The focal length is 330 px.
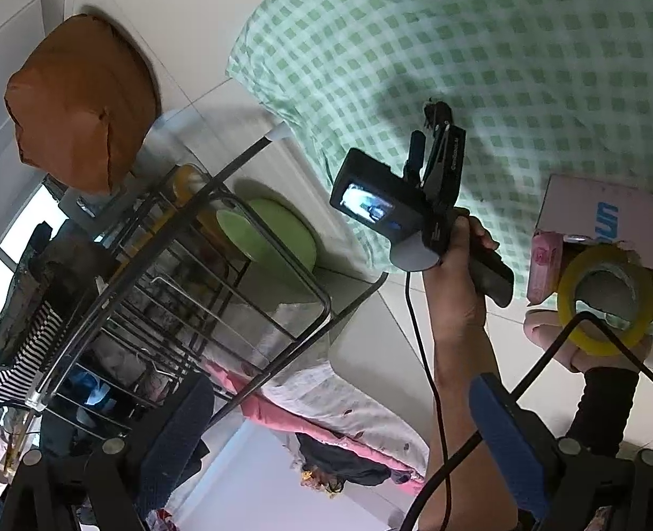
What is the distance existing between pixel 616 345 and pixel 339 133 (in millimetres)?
449

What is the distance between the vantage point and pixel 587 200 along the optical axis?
0.247 m

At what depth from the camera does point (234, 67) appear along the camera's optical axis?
452mm

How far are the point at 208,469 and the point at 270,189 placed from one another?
313.6cm

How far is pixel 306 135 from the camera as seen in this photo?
1.619 feet

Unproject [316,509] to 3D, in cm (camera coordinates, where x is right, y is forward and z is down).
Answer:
(-9.6, 209.8, 192.1)

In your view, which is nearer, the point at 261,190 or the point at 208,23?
the point at 208,23

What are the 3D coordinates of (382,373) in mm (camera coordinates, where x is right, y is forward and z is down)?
(176, 997, 342)

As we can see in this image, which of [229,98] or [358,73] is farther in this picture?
[229,98]

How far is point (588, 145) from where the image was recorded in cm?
23.2

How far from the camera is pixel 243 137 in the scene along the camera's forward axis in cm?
67.5

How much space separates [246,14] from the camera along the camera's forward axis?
1.192 feet

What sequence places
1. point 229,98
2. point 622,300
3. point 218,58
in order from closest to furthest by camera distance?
point 622,300
point 218,58
point 229,98

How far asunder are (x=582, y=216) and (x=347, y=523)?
102.72 inches

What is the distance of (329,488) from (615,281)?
8.388ft

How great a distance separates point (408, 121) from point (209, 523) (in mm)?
3504

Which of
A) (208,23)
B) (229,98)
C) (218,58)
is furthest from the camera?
(229,98)

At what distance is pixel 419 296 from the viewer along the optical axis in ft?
2.505

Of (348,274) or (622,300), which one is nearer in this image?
(622,300)

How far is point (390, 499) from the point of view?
1942 millimetres

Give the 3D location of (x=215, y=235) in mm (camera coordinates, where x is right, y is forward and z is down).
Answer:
(-382, 1087, -106)

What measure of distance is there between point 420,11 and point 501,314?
0.559 metres

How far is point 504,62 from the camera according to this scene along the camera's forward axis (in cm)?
23.1
